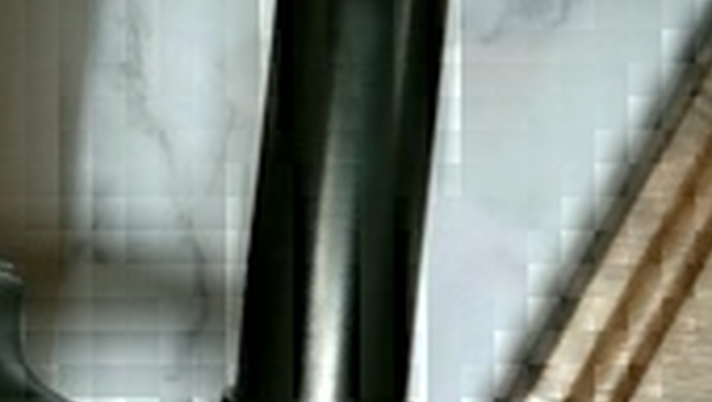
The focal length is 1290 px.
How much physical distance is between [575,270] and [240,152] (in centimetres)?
6.3

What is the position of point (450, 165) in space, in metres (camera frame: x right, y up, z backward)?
(0.017, 0.006, -0.230)

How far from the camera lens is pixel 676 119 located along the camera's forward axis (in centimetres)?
21.5

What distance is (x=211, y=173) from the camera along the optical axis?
233 mm

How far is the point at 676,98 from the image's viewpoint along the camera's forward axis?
0.722 ft

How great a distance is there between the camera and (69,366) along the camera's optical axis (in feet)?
0.775

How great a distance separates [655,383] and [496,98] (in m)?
0.056

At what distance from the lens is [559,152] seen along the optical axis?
228mm

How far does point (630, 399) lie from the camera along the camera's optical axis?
0.216 m

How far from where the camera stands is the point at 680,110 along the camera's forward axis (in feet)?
0.703

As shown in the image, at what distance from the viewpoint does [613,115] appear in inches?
8.95

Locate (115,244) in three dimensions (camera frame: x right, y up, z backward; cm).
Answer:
(-4.4, -0.8, -23.5)

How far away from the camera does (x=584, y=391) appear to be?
8.49 inches

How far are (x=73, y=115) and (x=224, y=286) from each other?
1.62 inches

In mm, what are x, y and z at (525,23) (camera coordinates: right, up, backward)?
(30, 32, -228)
